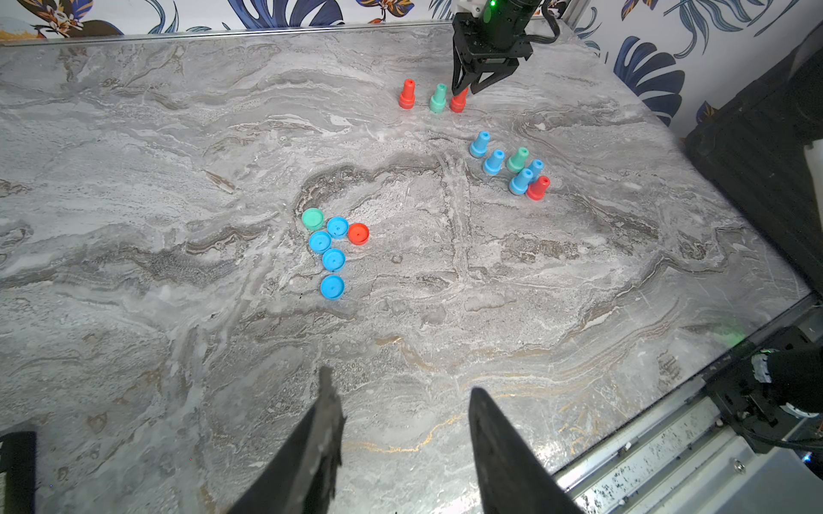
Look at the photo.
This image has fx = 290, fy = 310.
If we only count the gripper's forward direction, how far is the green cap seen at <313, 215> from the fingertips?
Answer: About 272 mm along the axis.
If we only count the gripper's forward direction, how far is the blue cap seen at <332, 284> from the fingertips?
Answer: About 207 mm along the axis.
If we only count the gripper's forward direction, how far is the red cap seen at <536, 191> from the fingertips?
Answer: About 343 mm along the axis.
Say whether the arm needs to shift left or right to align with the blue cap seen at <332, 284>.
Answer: Hmm, left.
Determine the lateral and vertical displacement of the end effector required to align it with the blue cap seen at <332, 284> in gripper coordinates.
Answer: Aligning the claw with the blue cap seen at <332, 284> in the gripper's frame takes 81 mm left and 98 mm down.
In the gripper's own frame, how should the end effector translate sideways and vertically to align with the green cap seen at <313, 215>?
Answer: The gripper should go 114 mm left and 46 mm down.
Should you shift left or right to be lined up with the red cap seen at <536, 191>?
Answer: Right, that's it.
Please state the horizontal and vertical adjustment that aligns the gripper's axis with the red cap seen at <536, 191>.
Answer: The sideways and vertical offset from the gripper's axis to the red cap seen at <536, 191> is 190 mm right and 40 mm down.
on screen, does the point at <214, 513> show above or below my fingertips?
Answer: In the frame, the point at <214, 513> is below the fingertips.
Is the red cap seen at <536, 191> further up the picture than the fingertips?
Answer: Yes.
